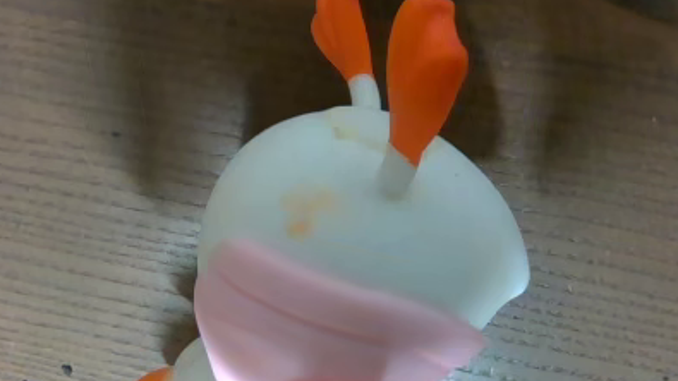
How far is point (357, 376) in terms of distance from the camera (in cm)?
7.7

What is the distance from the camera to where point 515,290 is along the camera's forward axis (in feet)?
0.30

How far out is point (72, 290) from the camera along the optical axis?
13.7cm

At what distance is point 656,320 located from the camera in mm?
131

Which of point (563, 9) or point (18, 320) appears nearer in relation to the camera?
point (563, 9)

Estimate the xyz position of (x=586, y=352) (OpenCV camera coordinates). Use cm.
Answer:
(5.9, 3.9, 13.5)

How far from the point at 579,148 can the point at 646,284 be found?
1.45 inches

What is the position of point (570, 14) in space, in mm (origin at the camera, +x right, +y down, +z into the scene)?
(44, -34, 112)

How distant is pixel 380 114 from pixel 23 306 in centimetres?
11.1

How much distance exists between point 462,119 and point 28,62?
0.10 m

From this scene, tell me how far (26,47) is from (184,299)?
0.07m

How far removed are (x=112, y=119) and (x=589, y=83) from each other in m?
0.10

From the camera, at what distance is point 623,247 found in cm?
12.6

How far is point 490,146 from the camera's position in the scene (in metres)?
0.12

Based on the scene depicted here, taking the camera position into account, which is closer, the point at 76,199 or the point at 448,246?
the point at 448,246

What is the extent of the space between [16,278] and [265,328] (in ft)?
0.31

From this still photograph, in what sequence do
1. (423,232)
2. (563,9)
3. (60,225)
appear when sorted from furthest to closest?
1. (60,225)
2. (563,9)
3. (423,232)

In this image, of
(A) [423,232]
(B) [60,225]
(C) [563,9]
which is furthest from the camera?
(B) [60,225]

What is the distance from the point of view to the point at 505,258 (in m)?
0.09

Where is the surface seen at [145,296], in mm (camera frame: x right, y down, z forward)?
(-49, 27, 137)

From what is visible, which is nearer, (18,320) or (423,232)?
(423,232)

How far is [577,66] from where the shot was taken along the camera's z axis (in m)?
0.12

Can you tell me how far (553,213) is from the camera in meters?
0.12
